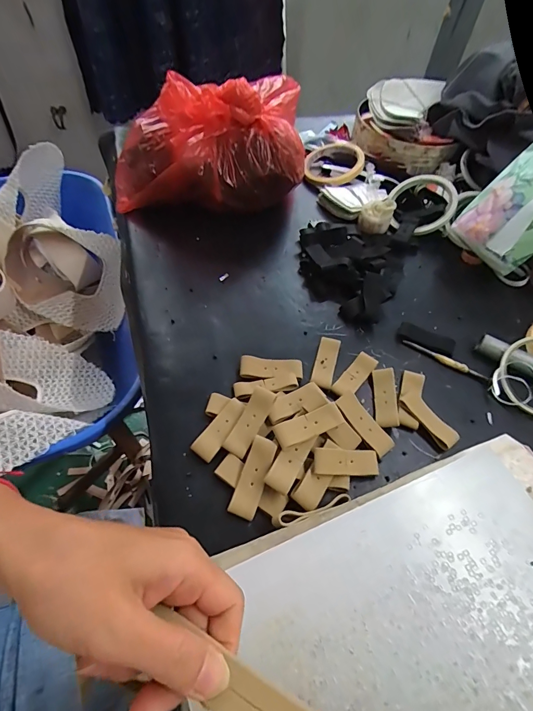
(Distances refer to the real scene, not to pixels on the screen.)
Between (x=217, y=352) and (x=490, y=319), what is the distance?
1.053 feet

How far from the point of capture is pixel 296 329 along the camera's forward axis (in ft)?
1.33

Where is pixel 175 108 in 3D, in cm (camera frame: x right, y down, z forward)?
(-10.4, -28.3, 42.0)

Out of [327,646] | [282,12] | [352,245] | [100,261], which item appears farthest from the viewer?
[282,12]

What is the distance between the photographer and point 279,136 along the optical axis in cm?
43.6

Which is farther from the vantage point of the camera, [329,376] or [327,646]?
[329,376]

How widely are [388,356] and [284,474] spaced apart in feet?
0.59

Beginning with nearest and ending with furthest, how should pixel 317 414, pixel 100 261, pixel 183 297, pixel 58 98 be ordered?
1. pixel 317 414
2. pixel 183 297
3. pixel 100 261
4. pixel 58 98

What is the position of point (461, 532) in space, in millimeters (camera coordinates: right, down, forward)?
(134, 122, 252)

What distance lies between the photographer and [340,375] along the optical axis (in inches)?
14.53

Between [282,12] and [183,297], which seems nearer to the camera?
[183,297]

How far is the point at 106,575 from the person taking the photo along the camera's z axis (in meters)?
0.16

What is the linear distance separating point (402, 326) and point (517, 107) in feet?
1.04

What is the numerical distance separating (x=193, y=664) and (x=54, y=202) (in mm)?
826

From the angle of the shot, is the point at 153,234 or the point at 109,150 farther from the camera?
the point at 109,150

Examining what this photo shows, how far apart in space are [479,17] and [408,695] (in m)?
0.92

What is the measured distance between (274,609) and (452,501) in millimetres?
144

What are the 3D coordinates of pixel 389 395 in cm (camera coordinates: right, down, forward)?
(11.8, 3.8, 35.6)

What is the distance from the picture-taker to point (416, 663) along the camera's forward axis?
8.29 inches

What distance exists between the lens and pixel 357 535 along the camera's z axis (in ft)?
0.81

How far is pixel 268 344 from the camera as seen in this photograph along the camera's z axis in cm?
39.0

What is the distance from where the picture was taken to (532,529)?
25.5 centimetres

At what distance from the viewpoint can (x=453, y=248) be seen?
0.50 m
